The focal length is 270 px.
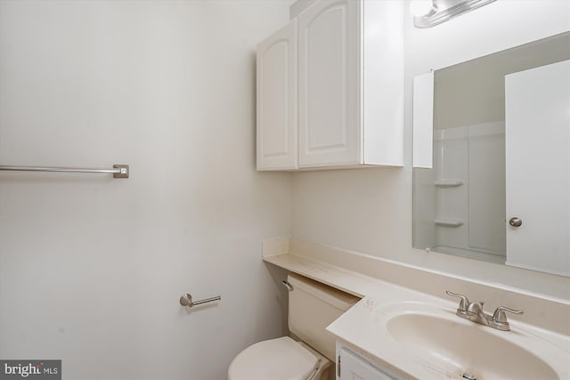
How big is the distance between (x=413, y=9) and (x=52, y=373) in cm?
212

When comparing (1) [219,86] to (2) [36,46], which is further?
(1) [219,86]

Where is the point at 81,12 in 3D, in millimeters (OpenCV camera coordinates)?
(-871, -759, 1153)

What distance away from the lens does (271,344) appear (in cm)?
141

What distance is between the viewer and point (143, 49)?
1288mm

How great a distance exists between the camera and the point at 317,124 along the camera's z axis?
1209 mm

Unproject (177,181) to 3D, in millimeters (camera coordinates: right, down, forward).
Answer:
(-553, -46, 1388)

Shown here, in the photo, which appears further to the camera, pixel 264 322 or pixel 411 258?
pixel 264 322

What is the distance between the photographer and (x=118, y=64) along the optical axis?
4.04 ft

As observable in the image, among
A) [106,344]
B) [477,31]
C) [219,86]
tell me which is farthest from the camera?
[219,86]

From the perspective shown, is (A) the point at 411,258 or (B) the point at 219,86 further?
(B) the point at 219,86

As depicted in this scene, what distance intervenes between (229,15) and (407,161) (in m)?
1.28

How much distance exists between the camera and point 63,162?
3.73 feet

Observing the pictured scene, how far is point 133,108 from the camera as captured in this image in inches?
50.0

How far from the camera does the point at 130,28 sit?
1.26 m

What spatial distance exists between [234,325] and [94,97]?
1388mm

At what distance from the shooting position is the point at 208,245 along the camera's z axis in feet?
4.90

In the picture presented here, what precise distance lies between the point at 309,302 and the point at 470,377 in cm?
72

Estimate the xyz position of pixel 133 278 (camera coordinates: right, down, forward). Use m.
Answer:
(-0.72, 0.42, 1.28)

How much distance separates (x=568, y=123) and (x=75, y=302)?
6.30 feet

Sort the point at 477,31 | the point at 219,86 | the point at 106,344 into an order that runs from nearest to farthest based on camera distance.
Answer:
the point at 477,31
the point at 106,344
the point at 219,86

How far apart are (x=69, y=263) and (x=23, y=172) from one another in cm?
41

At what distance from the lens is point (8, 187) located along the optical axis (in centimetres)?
105
